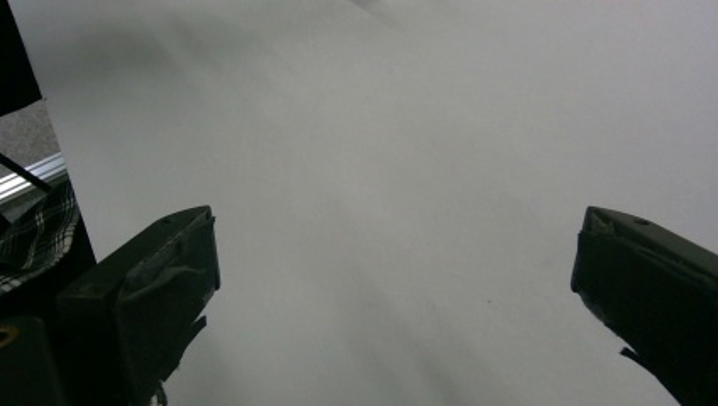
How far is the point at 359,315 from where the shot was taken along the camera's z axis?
179mm

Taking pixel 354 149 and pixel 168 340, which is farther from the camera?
pixel 354 149

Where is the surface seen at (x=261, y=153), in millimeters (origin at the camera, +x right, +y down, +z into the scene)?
(-63, -32, 239)

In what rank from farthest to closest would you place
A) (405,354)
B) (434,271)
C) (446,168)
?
(446,168) > (434,271) > (405,354)

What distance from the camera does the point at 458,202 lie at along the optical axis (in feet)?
0.693

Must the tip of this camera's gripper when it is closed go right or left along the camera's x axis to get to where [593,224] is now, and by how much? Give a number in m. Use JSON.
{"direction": "right", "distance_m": 0.043}

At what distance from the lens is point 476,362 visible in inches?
6.48

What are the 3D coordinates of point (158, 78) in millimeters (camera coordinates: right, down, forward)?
(-155, -96, 284)

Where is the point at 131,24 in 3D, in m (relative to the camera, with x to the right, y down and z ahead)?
(-0.201, -0.158, 0.323)

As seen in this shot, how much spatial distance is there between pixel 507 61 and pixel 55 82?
0.350 meters

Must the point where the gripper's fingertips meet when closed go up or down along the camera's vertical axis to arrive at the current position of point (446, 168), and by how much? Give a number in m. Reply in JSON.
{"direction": "up", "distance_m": 0.027}

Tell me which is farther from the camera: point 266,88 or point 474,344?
point 266,88

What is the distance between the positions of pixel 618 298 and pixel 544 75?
0.235 metres

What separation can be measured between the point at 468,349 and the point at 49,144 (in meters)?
1.457

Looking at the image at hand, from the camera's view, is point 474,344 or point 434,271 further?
point 434,271

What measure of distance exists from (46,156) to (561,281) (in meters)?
1.450

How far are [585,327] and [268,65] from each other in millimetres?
269

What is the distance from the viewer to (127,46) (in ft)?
1.009

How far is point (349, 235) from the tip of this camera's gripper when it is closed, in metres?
0.093

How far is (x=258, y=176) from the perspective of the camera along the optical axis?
0.752 feet

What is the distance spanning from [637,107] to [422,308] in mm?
203

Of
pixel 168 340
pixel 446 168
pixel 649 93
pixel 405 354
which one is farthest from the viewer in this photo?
pixel 649 93

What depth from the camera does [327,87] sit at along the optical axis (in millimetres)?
270

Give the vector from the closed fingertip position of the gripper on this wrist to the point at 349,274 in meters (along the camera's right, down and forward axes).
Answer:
(-0.013, 0.031, 0.078)

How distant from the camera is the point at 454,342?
170 mm

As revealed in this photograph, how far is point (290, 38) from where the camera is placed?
12.01 inches

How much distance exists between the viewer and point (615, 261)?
0.075 metres
